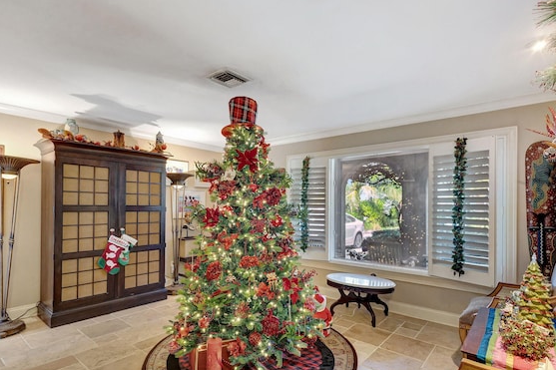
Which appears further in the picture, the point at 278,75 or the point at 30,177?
the point at 30,177

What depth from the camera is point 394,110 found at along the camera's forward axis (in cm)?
350

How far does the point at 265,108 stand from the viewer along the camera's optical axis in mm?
3483

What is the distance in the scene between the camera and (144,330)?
3.22 meters

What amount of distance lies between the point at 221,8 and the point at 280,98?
1443 mm

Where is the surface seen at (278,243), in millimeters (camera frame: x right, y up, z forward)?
(3, -528, 2601)

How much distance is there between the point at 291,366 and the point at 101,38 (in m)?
2.90

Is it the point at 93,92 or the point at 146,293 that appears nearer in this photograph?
the point at 93,92

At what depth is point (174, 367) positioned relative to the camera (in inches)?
96.2

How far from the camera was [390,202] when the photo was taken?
13.4 ft

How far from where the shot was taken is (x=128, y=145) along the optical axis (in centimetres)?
451

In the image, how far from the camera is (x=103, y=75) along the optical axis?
2.66 meters

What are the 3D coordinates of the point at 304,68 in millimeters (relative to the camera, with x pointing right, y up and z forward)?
(229, 971, 2486)

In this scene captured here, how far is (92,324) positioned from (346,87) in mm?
3843

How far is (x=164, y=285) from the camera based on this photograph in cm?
435

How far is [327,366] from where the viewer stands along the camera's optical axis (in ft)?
8.06

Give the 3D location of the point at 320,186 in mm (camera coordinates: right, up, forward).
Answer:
(673, -36, 4554)

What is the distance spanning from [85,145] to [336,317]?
3728 mm

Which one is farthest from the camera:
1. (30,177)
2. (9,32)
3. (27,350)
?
(30,177)

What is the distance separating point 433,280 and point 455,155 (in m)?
1.52

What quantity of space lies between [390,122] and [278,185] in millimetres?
2098

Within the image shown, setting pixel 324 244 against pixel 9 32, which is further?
pixel 324 244

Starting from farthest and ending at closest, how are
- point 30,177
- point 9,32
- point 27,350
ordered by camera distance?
point 30,177 → point 27,350 → point 9,32
